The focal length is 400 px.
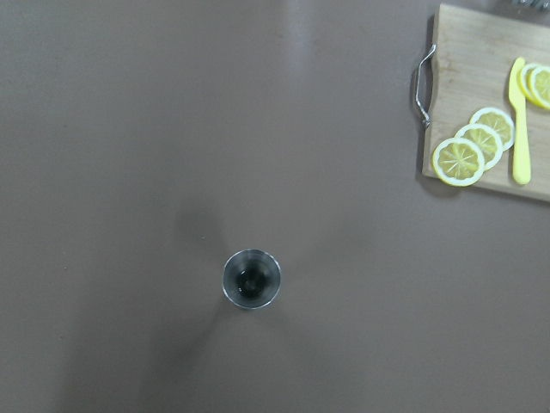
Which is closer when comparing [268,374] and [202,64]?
[268,374]

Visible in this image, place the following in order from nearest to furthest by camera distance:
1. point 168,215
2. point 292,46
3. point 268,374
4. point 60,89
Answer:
point 268,374 < point 168,215 < point 60,89 < point 292,46

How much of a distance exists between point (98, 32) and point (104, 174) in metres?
0.188

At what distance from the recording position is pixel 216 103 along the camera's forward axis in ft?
1.580

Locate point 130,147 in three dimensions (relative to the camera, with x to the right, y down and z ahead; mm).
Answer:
(-167, -70, 458)

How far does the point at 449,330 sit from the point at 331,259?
5.86 inches

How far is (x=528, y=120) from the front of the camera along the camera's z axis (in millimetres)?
490

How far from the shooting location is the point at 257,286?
1.158ft

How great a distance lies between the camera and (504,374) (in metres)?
0.426

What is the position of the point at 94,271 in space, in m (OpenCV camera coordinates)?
(-0.189, 0.066, 0.419)

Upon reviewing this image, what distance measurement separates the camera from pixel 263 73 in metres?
0.498

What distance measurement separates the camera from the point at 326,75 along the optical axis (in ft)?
1.654

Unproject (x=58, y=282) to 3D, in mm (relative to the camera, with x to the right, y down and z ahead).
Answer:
(-224, 76, 413)

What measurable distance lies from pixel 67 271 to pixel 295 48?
375 millimetres

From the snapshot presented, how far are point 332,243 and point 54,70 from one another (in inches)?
15.23

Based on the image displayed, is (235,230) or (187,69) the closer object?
(235,230)

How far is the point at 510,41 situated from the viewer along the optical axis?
0.519 metres

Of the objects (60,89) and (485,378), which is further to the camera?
(60,89)

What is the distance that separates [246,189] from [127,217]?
0.133 m

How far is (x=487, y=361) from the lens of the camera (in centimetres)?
42.8

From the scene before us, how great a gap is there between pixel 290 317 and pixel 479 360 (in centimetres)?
20.9

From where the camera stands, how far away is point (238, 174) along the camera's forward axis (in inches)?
18.14

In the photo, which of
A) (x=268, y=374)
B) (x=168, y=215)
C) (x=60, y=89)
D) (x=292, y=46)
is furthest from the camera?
(x=292, y=46)
